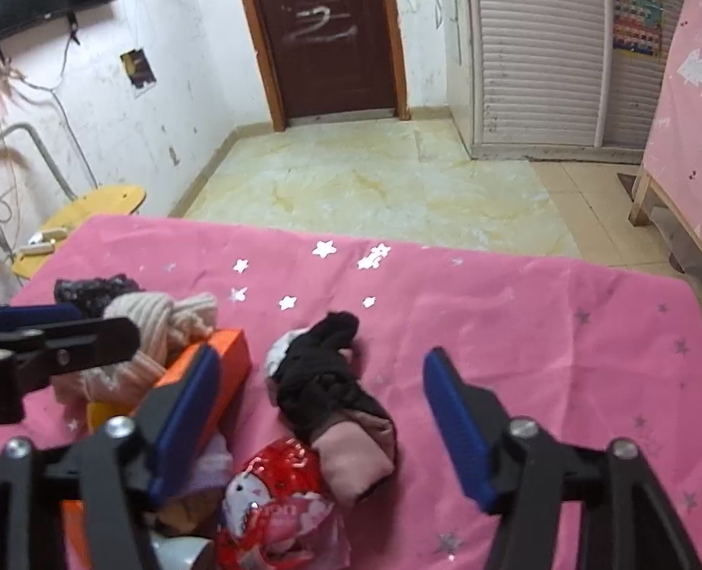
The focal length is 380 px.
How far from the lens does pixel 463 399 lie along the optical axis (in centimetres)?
9.2

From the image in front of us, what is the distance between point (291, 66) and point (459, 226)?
1.54m

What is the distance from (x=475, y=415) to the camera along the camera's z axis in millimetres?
85

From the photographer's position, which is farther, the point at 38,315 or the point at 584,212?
the point at 584,212

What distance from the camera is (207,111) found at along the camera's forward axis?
6.584 ft

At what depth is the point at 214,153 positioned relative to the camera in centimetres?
211.1

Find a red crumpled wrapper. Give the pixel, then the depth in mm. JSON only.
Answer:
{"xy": [279, 514], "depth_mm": 106}

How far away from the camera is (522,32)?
50.83 inches

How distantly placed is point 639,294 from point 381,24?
2.27 m

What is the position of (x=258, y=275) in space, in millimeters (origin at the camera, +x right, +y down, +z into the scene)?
(-63, -7, 255)

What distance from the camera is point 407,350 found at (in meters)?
0.20

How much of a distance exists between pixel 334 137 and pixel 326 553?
7.544 feet

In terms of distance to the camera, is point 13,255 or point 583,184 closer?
point 13,255

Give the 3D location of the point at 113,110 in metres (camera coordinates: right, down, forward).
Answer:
(-0.961, -0.705, 1.191)

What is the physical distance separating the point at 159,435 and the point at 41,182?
1272mm

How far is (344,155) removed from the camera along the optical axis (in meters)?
1.99

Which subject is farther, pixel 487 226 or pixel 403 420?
pixel 487 226

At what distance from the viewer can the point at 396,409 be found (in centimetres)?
17.8

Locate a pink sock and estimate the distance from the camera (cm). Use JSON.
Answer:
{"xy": [355, 459], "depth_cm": 13.0}
